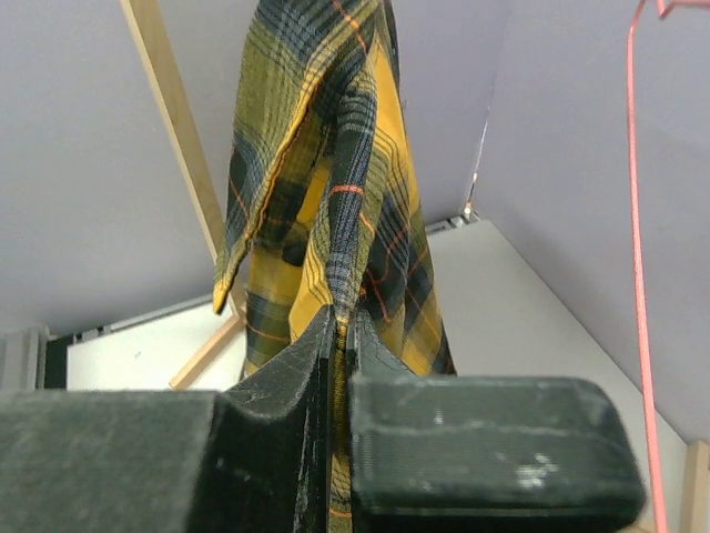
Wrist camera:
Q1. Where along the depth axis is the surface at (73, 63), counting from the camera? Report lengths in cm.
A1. 42.0

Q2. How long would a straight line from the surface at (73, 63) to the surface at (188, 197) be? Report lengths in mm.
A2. 195

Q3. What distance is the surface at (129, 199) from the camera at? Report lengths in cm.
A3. 54.3

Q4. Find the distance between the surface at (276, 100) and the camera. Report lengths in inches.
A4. 6.5

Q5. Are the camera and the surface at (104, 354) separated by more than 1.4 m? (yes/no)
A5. no

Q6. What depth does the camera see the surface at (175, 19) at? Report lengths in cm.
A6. 42.9

